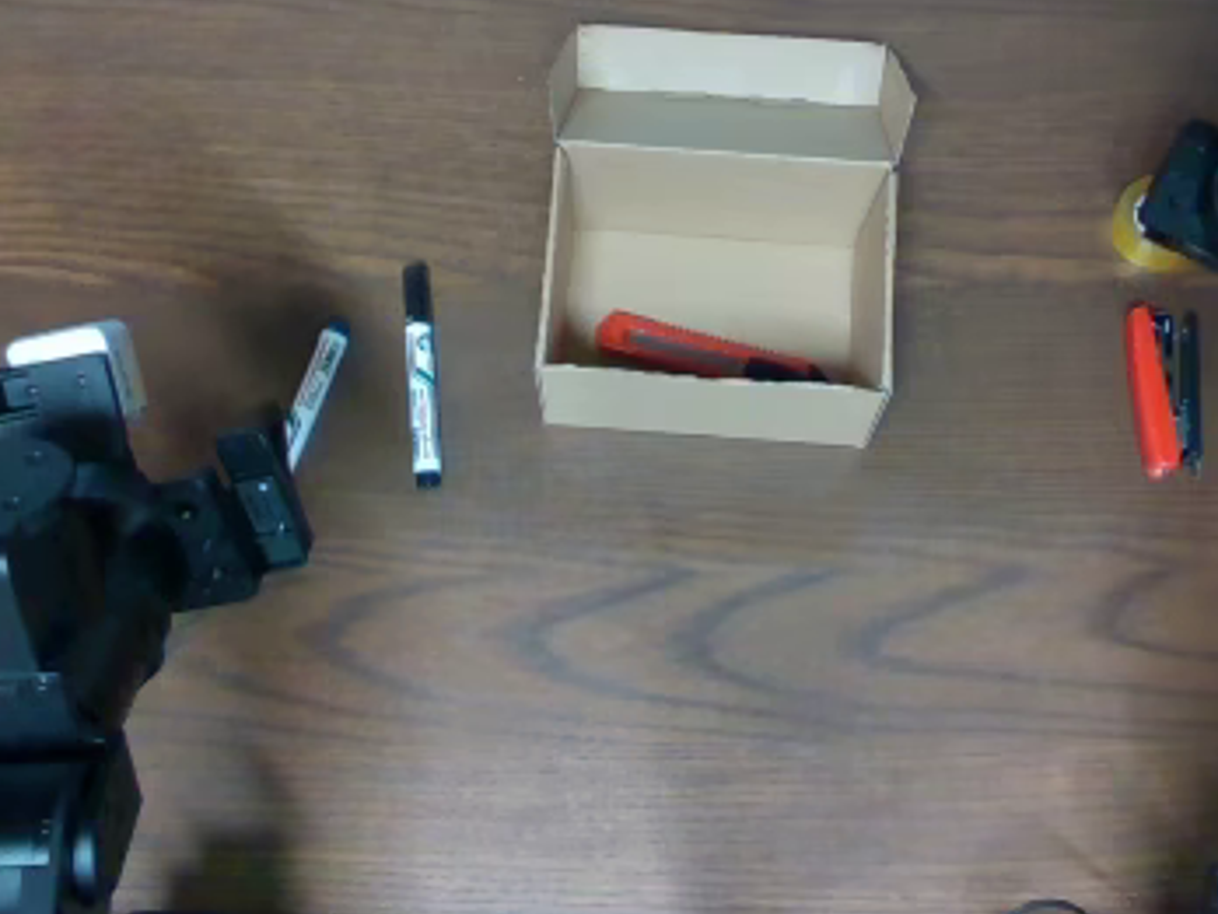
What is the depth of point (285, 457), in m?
0.72
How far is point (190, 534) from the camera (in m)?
0.65
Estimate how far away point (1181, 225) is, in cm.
88.3
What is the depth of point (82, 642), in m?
0.58
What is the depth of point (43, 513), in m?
0.53
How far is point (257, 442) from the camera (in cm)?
66.1
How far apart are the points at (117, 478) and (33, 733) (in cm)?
13.9
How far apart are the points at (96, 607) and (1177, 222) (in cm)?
60.4
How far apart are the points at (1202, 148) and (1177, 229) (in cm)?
4.7
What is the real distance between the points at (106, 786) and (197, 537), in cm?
14.2
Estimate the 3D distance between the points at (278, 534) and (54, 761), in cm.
16.7
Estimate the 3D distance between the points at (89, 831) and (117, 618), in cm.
10.3
